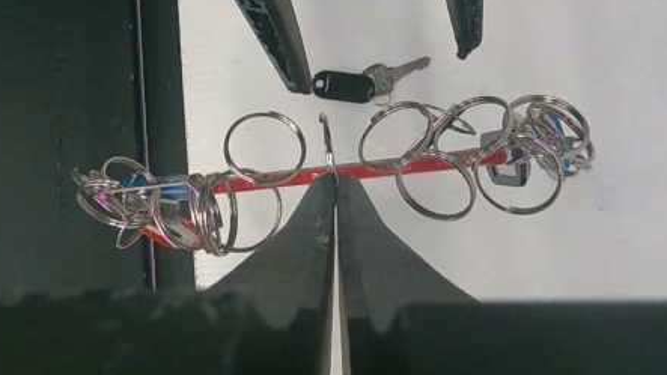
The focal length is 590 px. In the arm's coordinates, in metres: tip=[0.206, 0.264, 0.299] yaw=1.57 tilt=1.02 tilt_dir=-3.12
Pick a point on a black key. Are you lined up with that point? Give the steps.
Black key: pixel (330, 85)
Going straight down, the gripper lands at: (357, 200)
Error right in the image ≈ -0.019 m
Error up in the image ≈ 0.086 m
Image right, in the arm's axes = (cos(yaw), sin(yaw)) = (cos(1.57), sin(1.57)) = (0.001, 1.000)
Image up, in the arm's axes = (-sin(yaw), cos(yaw)) = (-1.000, 0.001)
Move = error right × image right + error up × image up = -0.019 × (0.001, 1.000) + 0.086 × (-1.000, 0.001) = (-0.086, -0.019) m
Goal = tip + move = (0.206, 0.264) + (-0.086, -0.019) = (0.120, 0.245) m
Distance to move = √((-0.086)² + (-0.019)²) = 0.088 m
Lined up (within 0.02 m)? 0.088 ≥ 0.02, so no
